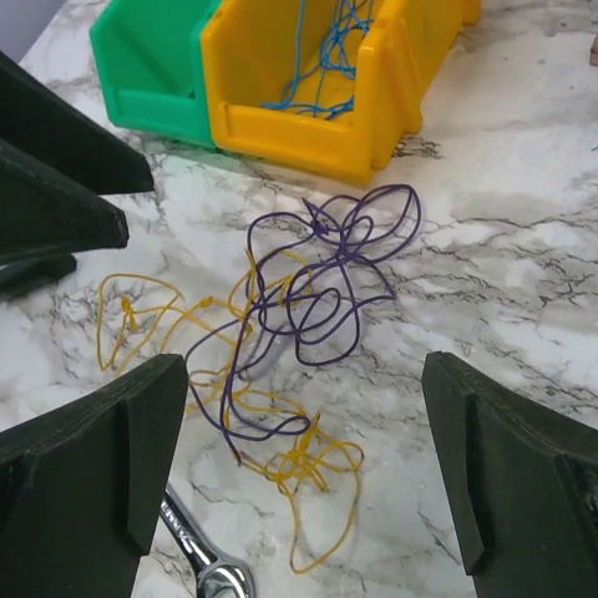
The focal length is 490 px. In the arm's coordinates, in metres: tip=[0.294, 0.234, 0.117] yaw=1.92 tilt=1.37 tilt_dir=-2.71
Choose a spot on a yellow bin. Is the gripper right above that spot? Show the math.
Yellow bin: pixel (249, 36)
Spot straight below the gripper: (392, 435)
Offset right in the image ≈ -0.055 m
Offset up in the image ≈ 0.238 m
Image right, in the arm's axes = (cos(yaw), sin(yaw)) = (cos(1.92), sin(1.92)) = (-0.342, 0.940)
Image up, in the arm's axes = (-sin(yaw), cos(yaw)) = (-0.940, -0.342)
Move = offset right × image right + offset up × image up = -0.055 × (-0.342, 0.940) + 0.238 × (-0.940, -0.342) = (-0.205, -0.133) m
Goal = tip + move = (0.294, 0.234) + (-0.205, -0.133) = (0.089, 0.101) m
Length of the move = √((-0.205)² + (-0.133)²) = 0.244 m
Lined up (within 0.02 m)? 0.244 ≥ 0.02, so no
